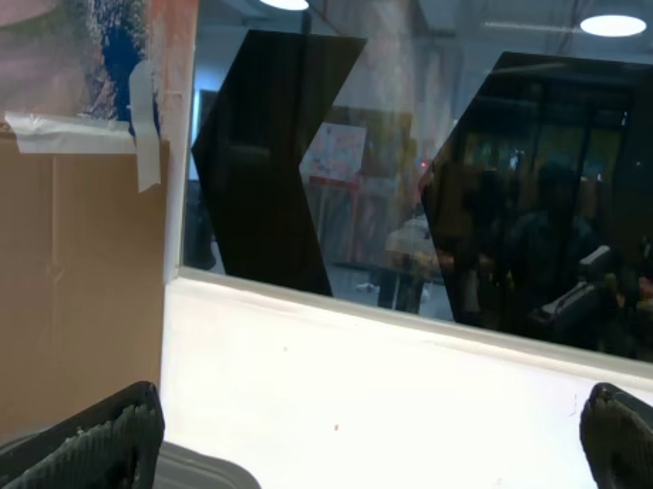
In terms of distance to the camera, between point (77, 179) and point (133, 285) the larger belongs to point (133, 285).
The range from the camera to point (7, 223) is 56.2 cm.
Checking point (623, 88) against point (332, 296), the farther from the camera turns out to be point (332, 296).
